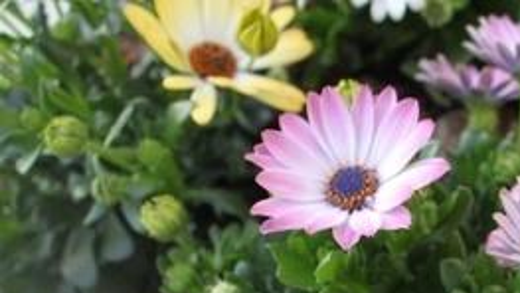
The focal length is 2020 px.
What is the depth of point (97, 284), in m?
0.686
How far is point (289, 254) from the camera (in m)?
0.592
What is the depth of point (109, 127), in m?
0.665
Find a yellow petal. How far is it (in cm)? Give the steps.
Location: (269, 92)
Opposite edges: (216, 82), (305, 101)
Apparent size = √((305 − 216)² + (101 − 82)²) = 91 px
True size ≈ 2.9 cm
Distance from the camera = focal length × true size ÷ apparent size = 2020 × 2.9 ÷ 91 = 64.4 cm
